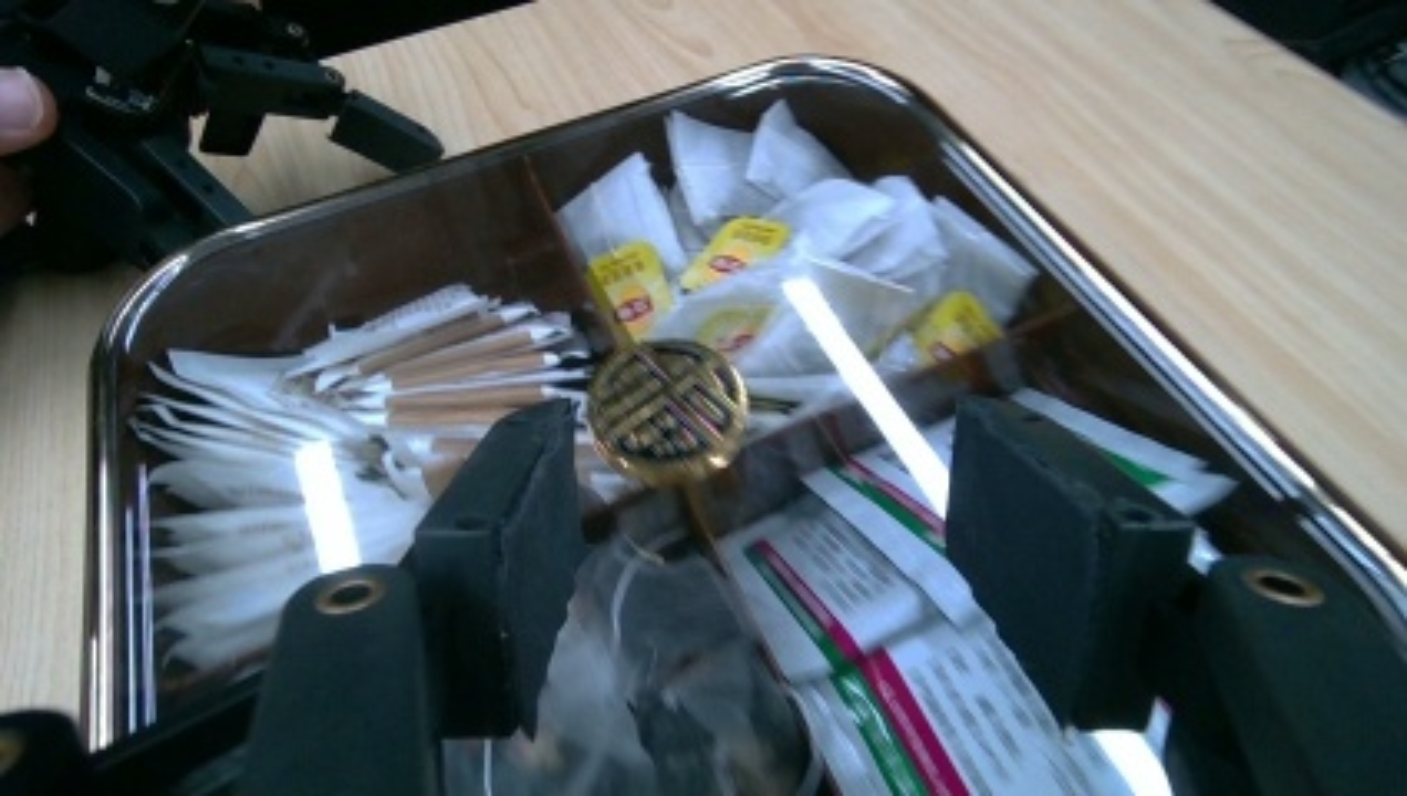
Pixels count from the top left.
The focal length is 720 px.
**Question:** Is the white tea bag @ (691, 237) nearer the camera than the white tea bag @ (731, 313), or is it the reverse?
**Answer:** The white tea bag @ (731, 313) is closer.

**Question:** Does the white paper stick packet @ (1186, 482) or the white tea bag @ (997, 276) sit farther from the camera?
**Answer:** Probably the white tea bag.

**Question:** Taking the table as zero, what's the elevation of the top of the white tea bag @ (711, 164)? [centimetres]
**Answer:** Its top is 5.5 cm up.

